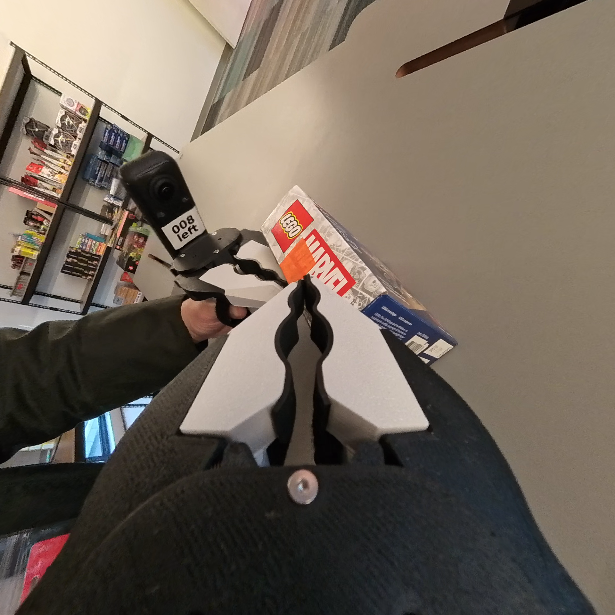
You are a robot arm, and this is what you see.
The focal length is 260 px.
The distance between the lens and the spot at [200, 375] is 7.9 centimetres.
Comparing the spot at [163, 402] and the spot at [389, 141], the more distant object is the spot at [389, 141].
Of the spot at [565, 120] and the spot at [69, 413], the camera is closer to the spot at [565, 120].
